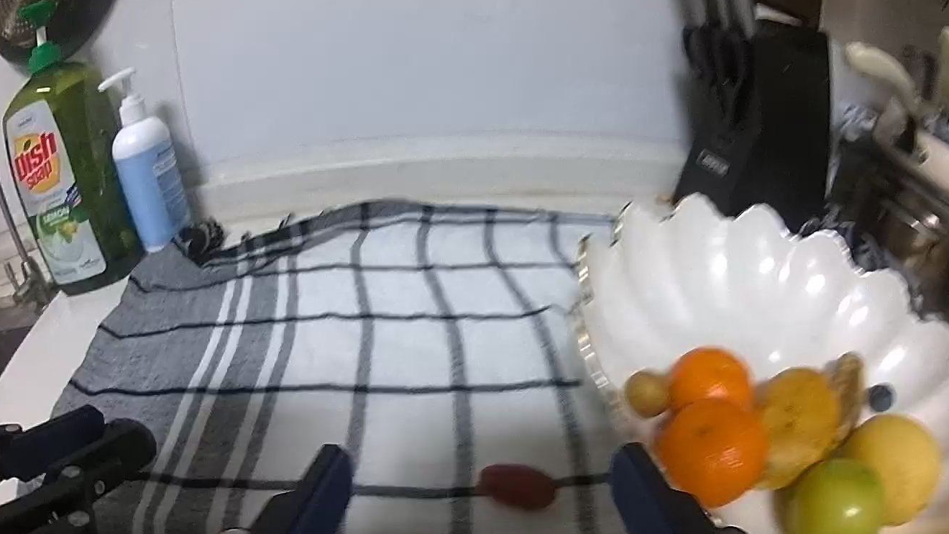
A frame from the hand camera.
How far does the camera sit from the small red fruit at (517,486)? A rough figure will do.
18 cm
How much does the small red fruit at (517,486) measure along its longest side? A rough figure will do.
4 cm
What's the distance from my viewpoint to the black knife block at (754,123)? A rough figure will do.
30 cm
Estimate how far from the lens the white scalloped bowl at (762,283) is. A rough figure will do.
28 cm
